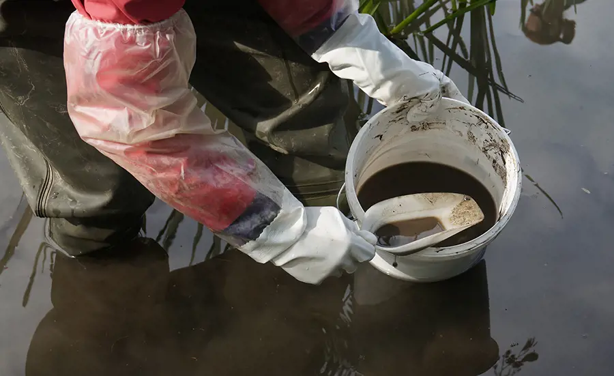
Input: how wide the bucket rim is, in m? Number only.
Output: 0.26
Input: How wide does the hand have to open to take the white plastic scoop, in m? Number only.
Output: 0.08
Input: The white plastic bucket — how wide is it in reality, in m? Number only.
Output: 0.27
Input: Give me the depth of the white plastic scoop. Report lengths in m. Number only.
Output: 1.28
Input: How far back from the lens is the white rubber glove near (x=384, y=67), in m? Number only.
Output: 1.16
